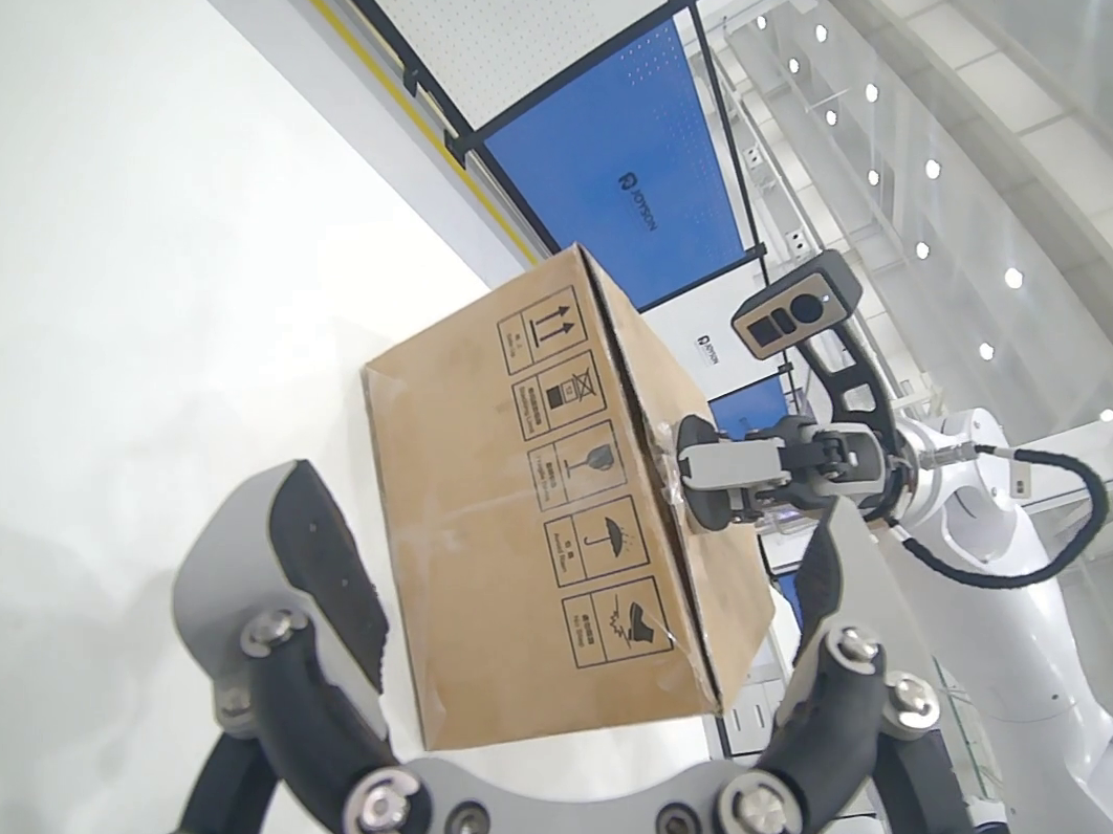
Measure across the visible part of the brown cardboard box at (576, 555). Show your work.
Actual span ~ 24.1 cm
Edge pixels: (526, 273), (607, 725)
Span in the image = sqrt((607 - 526)**2 + (725 - 273)**2) = 459 px
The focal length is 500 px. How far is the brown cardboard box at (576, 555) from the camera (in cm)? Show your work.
Depth = focal length * actual span / span in the image = 500 * 24.1 / 459 = 26.3 cm
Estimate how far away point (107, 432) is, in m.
0.184
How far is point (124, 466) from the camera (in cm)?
18.6
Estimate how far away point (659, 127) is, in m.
2.234
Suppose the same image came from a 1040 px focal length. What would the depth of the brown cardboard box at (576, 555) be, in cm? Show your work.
Depth = focal length * actual span / span in the image = 1040 * 24.1 / 459 = 54.6 cm
